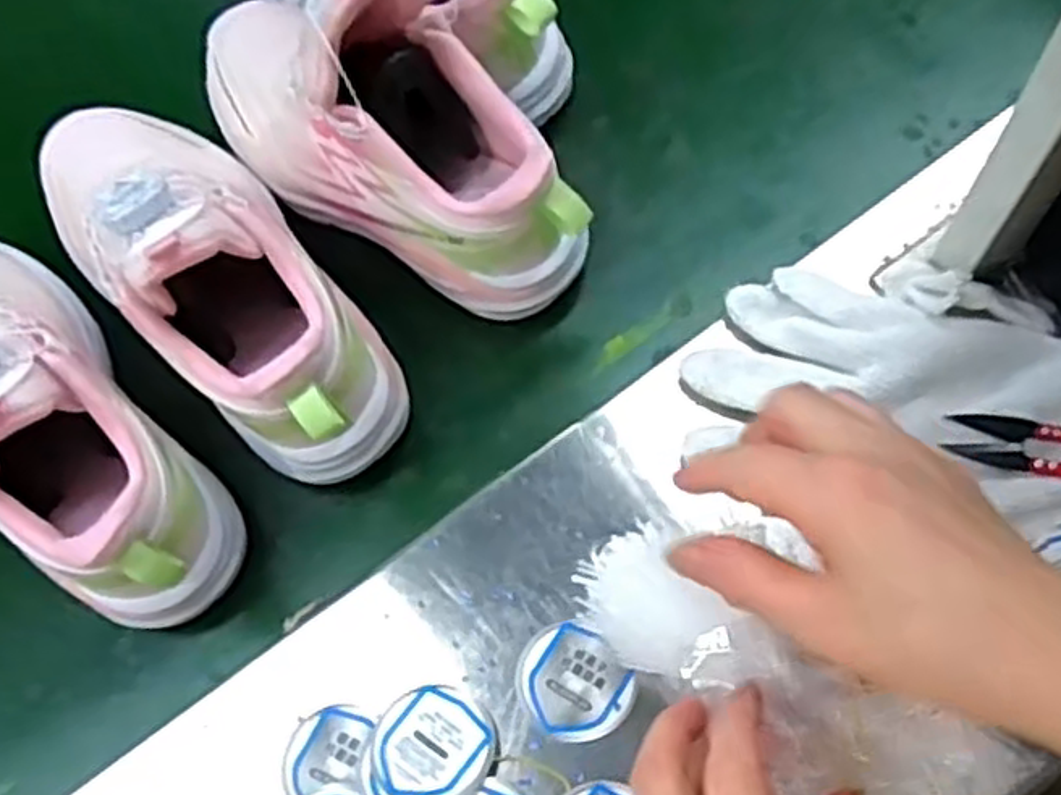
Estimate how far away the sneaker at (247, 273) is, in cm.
42.7
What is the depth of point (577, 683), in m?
0.41
